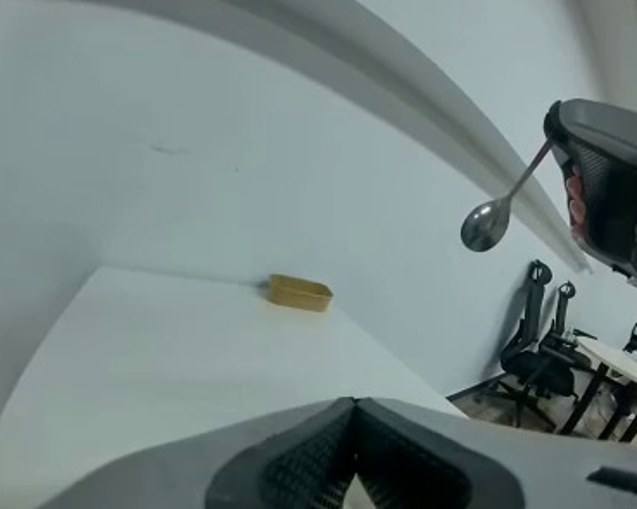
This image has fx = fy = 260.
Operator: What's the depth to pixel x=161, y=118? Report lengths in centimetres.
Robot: I'd estimate 51.7 centimetres.
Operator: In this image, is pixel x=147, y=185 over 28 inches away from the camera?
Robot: Nope.
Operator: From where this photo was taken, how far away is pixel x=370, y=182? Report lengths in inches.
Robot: Depth: 31.3 inches.
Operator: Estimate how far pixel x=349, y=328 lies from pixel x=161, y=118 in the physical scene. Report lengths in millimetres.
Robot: Somewhere around 661 millimetres.
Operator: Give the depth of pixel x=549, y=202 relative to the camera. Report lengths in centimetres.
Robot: The depth is 116.9 centimetres.
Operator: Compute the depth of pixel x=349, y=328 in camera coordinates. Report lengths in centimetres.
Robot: 62.2 centimetres, roughly.
